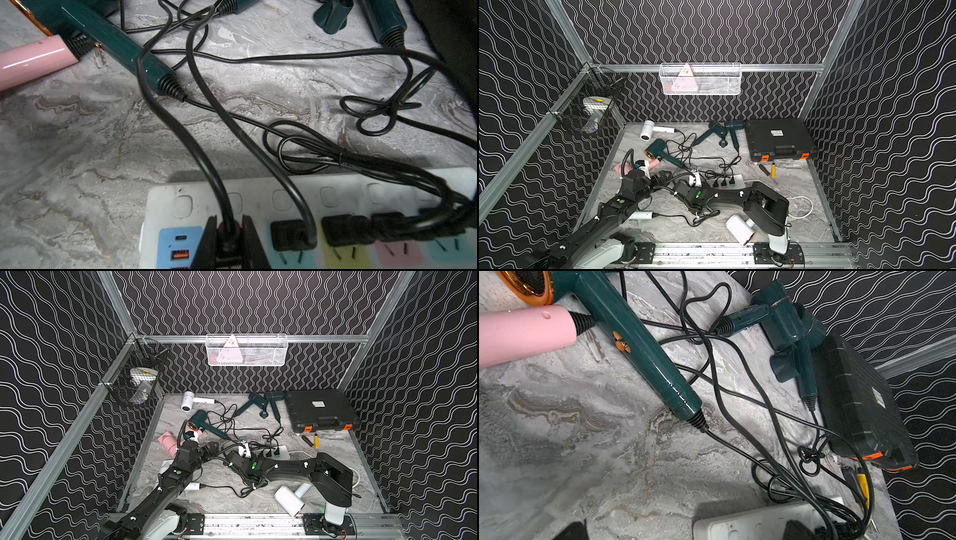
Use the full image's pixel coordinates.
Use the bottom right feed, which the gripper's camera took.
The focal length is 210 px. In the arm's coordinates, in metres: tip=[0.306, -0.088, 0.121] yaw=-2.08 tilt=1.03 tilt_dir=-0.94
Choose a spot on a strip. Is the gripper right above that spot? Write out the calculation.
Strip: at (719, 539)
Where the gripper would land: (612, 526)
Error right in the picture ≈ 0.094 m
Error up in the picture ≈ -0.012 m
Picture right, in the arm's axes = (cos(yaw), sin(yaw)) = (cos(-2.08), sin(-2.08)) = (-0.487, -0.873)
Picture up, in the arm's axes = (-sin(yaw), cos(yaw)) = (0.873, -0.487)
Move = error right × picture right + error up × picture up = 0.094 × (-0.487, -0.873) + (-0.012) × (0.873, -0.487) = (-0.056, -0.076) m
Target = tip + move = (0.306, -0.088) + (-0.056, -0.076) = (0.250, -0.164) m
Distance to move = √((-0.056)² + (-0.076)²) = 0.094 m
Lined up (within 0.02 m)? 0.094 ≥ 0.02, so no
